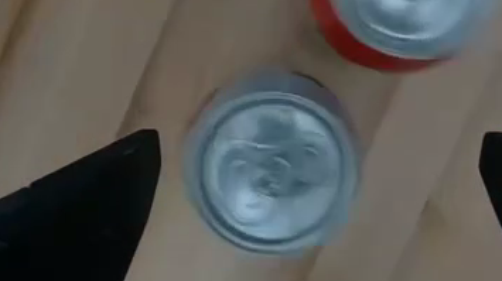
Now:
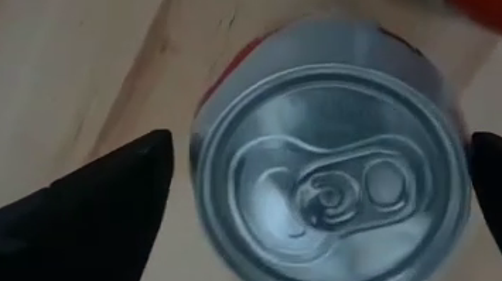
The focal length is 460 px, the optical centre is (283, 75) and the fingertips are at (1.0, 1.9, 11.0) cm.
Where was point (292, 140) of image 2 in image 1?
[249, 143]
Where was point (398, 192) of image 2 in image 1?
[316, 172]
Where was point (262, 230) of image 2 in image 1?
[236, 206]
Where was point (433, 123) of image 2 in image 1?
[330, 127]
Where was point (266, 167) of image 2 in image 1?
[235, 162]
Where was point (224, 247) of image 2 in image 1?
[210, 219]
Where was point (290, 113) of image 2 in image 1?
[248, 125]
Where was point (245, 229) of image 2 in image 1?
[224, 206]
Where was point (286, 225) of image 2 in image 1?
[251, 199]
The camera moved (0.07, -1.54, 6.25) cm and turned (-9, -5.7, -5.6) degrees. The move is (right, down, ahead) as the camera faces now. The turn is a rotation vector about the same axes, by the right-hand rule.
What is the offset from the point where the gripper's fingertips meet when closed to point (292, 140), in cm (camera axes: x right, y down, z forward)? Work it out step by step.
In image 1: (249, 143)
Lens distortion: small
Without the rotation = (249, 143) rotated by (9, 5.7, 5.6) degrees = (292, 69)
Disparity in y = 69 - 140 = -71 px
Pixels from centre = 69 - 75 = -6 px
Depth = (focal length · move down - pixels from centre · move ahead) / disparity = (460 · (-1.54) - (-6) · 6.25) / (-71) = (-708.4 - (-37.5)) / (-71) = -670.9 / (-71) = 9.4 cm
Right of the camera = (x - centre x) · depth / focal length = (292 - 283) · 9.4 / 460 = 0.2 cm
Down from the camera = (y - centre y) · depth / focal length = (140 - 75) · 9.4 / 460 = 1.3 cm
From the fingertips = (right, down, depth) - fingertips = (0.2, 1.3, 9.4) - (1.0, 1.9, 11.0) = (-0.8, -0.6, -1.6) cm
Is that point where the fingertips would close? maybe
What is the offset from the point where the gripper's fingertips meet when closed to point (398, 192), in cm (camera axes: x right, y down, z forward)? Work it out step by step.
In image 1: (316, 172)
Lens distortion: small
Without the rotation = (316, 172) rotated by (9, 5.7, 5.6) degrees = (355, 104)
Disparity in y = 104 - 192 = -88 px
Pixels from centre = 104 - 75 = 29 px
Depth = (focal length · move down - pixels from centre · move ahead) / disparity = (460 · (-1.54) - 29 · 6.25) / (-88) = (-708.4 - 181.25) / (-88) = -889.65 / (-88) = 10.1 cm
Right of the camera = (x - centre x) · depth / focal length = (398 - 283) · 10.1 / 460 = 2.5 cm
Down from the camera = (y - centre y) · depth / focal length = (192 - 75) · 10.1 / 460 = 2.6 cm
From the fingertips = (right, down, depth) - fingertips = (2.5, 2.6, 10.1) - (1.0, 1.9, 11.0) = (1.5, 0.7, -0.9) cm
Is that point where the fingertips would close? yes
